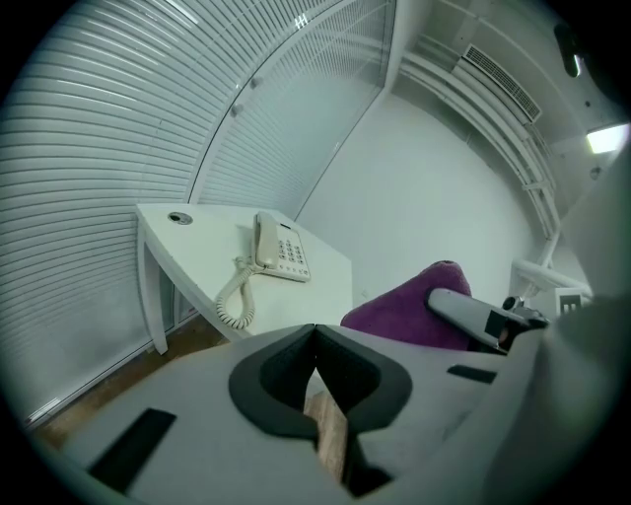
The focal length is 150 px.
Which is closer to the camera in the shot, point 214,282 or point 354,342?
point 354,342

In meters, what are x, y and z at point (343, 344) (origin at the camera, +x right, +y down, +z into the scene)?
(0.015, 0.053, 0.075)

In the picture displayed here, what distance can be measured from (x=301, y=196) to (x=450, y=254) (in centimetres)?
169.6

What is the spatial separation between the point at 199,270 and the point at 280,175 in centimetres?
77.1

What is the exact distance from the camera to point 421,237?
4.323ft

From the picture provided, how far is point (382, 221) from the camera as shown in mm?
1351

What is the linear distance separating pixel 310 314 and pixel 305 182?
1.124 metres

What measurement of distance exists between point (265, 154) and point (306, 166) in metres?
0.463

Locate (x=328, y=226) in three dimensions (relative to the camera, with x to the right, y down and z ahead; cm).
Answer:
(12.5, -24.9, 145.6)

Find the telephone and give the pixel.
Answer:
(279,248)

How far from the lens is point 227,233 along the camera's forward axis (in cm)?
39.7

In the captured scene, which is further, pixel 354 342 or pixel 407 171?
pixel 407 171

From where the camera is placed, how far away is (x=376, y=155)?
123.7 cm

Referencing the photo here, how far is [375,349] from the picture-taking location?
6.7 centimetres

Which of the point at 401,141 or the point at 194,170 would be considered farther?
the point at 401,141

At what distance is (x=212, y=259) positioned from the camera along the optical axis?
10.92 inches

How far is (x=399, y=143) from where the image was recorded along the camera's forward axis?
3.842ft

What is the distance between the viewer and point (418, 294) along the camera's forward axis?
0.125 m
